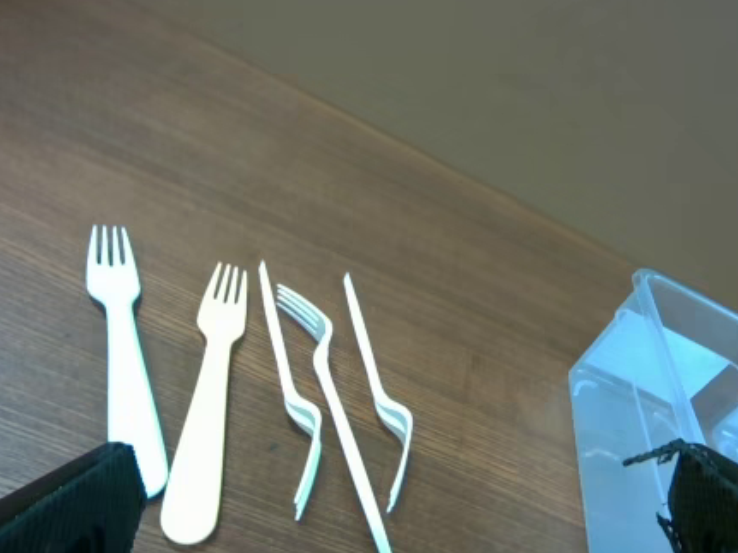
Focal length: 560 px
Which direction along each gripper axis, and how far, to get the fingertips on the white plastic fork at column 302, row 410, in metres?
Left by 0.055 m, then down by 0.118 m, then forward by 0.157 m
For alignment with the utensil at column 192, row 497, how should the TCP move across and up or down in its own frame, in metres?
Left by 0.091 m, then down by 0.115 m
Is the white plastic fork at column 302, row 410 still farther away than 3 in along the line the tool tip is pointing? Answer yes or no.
Yes
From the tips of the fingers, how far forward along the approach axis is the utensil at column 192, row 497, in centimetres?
Around 9.7 cm
